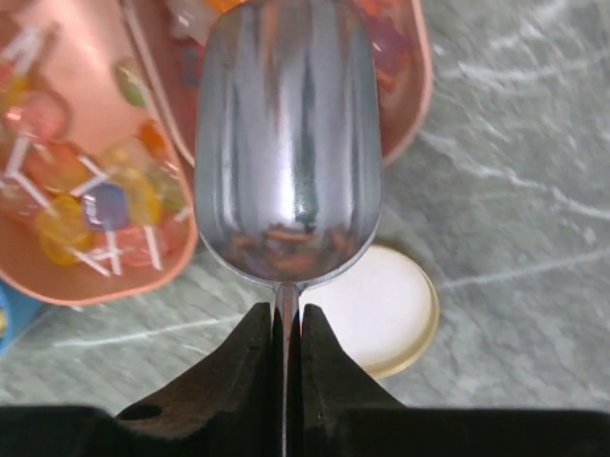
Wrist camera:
> How far into the scene is pixel [91, 21], counting from the camera?
22.2 centimeters
> Distance of pixel [33, 357] from camera < 72 centimeters?
Yep
> How much further away from here is pixel [119, 401] than pixel [563, 289]?
4.4 centimeters
> Is pixel [266, 256] nearer the camera than pixel [349, 325], or is it the reverse?
Pixel [266, 256]
> If I'm looking through this camera, how far away is pixel [391, 16]?
20.9 centimeters
> Quick check: how far is pixel [266, 256] from pixel [563, 289]?
19.9 centimeters
